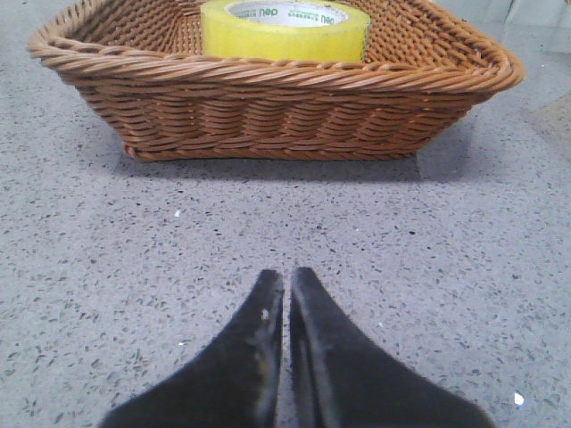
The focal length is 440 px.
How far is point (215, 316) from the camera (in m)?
0.165
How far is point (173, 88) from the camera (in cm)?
19.9
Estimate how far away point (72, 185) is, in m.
0.228
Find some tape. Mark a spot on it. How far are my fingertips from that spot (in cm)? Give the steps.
Where the fingertips would meet: pixel (284, 321), depth: about 11.6 cm
Tape: pixel (284, 29), depth: about 25.1 cm
Forward = object depth - fingertip depth = 25.1 - 11.6 = 13.5 cm
Right of the fingertips: about -0.1 cm
Down from the fingertips: about -12.8 cm
Total distance = sqrt(forward^2 + right^2 + down^2) = sqrt(13.5^2 + (-0.1)^2 + (-12.8)^2) = 18.6 cm
